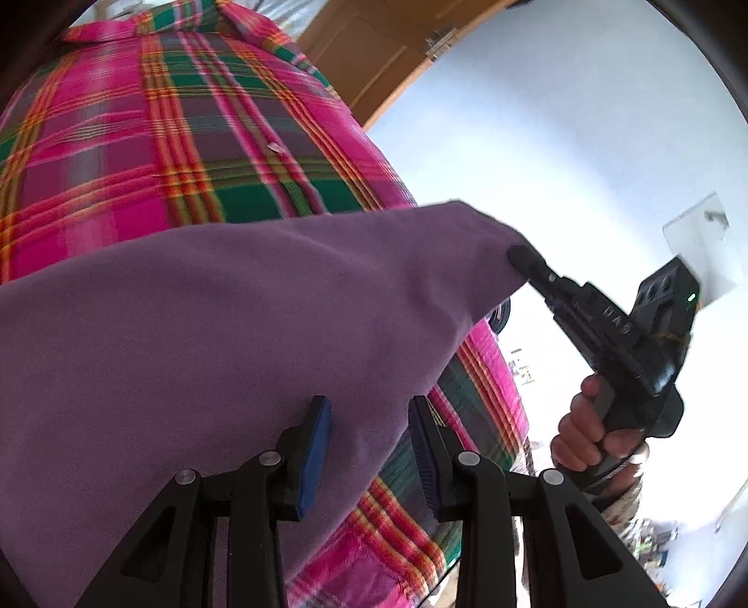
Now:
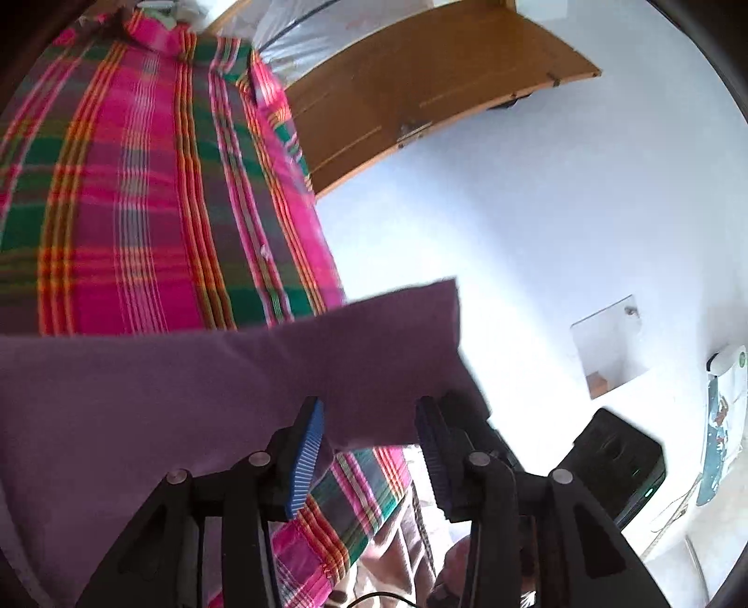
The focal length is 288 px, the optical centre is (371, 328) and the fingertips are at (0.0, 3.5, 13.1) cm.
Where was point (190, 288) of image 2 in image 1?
[158, 200]
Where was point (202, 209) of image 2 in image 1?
[180, 124]
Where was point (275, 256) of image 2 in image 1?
[292, 150]
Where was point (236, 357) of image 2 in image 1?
[207, 256]
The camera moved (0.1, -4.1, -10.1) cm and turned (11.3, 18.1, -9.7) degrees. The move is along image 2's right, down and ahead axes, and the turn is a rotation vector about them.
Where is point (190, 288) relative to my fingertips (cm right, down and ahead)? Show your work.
Same point in image 1: (158, 200)
Lens distortion: too large to triangulate
Depth by eye ≈ 18.8 cm
Right of the camera ≈ -13.9 cm
Down from the camera ≈ -3.1 cm
Offset = (right, down, depth) − fingertips = (-13.9, -3.1, 18.8) − (0.0, 3.5, 13.1) = (-13.9, -6.6, 5.7) cm
Between the fingers? no
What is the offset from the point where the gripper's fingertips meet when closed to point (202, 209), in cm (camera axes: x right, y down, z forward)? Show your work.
Same point in image 1: (180, 124)
Lens distortion: too large to triangulate
Depth by eye ≈ 22.0 cm
Right of the camera ≈ -15.8 cm
Down from the camera ≈ -11.2 cm
Offset = (right, down, depth) − fingertips = (-15.8, -11.2, 22.0) − (0.0, 3.5, 13.1) = (-15.8, -14.7, 8.9) cm
Between the fingers? no
